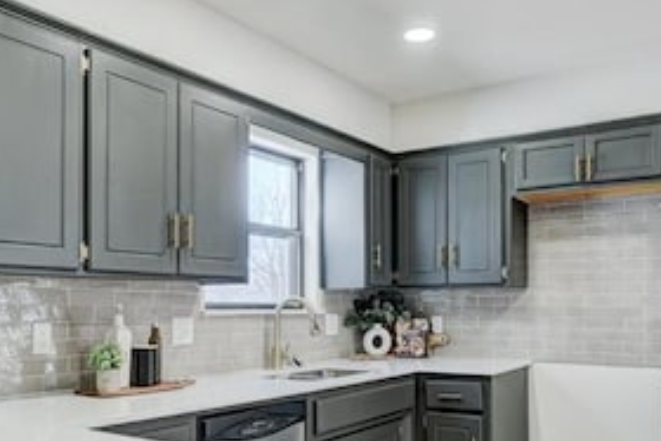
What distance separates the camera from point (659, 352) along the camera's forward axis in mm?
3926

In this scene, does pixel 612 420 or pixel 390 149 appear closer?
pixel 612 420

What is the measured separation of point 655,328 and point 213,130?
2632mm

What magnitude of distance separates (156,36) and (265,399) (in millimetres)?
1551

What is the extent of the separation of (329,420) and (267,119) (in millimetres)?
1506

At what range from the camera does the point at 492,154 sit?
4.32 metres

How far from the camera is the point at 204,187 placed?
311 centimetres

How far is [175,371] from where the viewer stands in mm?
3258

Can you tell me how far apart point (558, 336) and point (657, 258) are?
0.71 meters

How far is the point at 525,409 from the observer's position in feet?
13.4

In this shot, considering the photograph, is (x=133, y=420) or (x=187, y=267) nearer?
(x=133, y=420)

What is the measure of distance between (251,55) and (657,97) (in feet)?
6.92

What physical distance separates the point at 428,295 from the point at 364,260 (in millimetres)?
731

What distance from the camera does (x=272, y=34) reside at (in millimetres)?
3684

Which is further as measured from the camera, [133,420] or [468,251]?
[468,251]

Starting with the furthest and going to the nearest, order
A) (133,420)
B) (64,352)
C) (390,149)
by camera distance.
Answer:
(390,149)
(64,352)
(133,420)

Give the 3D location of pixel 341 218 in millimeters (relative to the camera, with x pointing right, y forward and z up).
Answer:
(63, 4416, -3)

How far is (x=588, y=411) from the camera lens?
3.96 metres

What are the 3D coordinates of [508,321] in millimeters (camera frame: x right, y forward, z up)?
(1113, 4438, -646)

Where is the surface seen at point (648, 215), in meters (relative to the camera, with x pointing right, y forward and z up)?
(1.78, 4.08, 0.01)

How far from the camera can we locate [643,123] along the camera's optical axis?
3.86 m

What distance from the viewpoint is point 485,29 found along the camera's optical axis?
11.9ft

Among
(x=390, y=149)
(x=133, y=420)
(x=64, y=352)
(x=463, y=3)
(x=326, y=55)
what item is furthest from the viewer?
(x=390, y=149)
